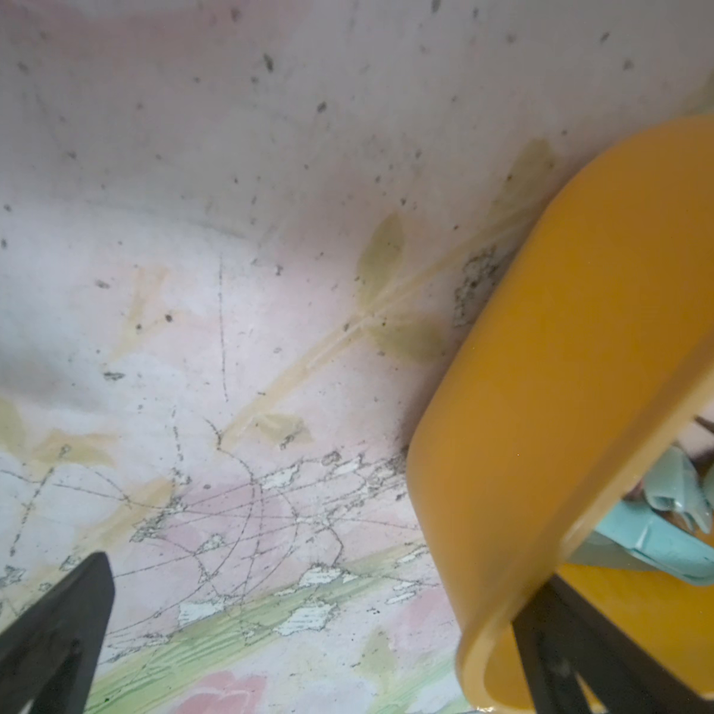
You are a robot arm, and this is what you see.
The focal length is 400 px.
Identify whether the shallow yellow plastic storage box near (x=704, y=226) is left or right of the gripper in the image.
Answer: Right.
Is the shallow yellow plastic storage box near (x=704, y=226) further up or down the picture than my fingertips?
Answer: Up.
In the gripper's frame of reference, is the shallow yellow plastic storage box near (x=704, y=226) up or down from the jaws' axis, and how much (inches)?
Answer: Up by 2.9 in.
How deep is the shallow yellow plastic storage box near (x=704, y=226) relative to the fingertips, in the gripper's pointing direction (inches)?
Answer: 0.3 in.
